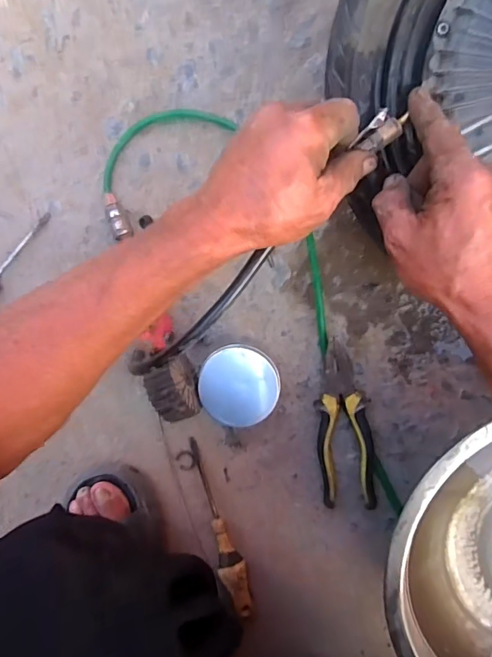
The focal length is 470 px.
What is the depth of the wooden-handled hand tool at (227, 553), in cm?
52.9
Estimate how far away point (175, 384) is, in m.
0.451
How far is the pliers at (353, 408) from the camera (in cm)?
51.0
